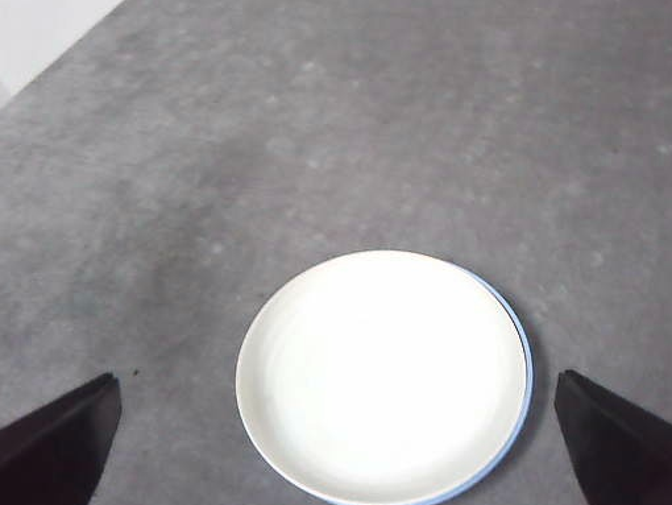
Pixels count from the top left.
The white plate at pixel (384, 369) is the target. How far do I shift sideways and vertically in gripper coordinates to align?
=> 3 cm right, then 17 cm down
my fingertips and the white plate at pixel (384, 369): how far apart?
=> roughly 33 cm
